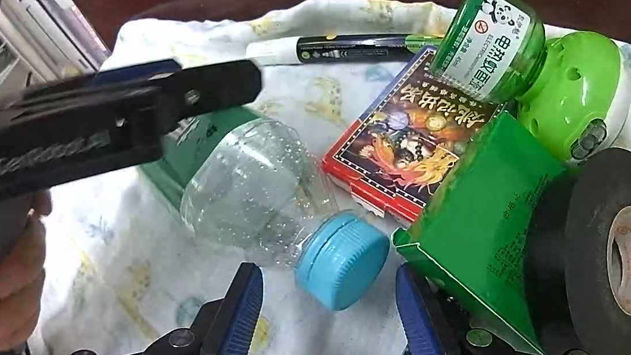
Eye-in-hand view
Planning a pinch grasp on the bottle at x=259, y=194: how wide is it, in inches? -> 1.5
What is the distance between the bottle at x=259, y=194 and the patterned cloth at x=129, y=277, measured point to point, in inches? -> 4.3
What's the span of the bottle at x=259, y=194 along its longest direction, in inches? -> 2.6
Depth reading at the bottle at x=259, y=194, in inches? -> 4.3
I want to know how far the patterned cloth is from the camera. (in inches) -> 6.3
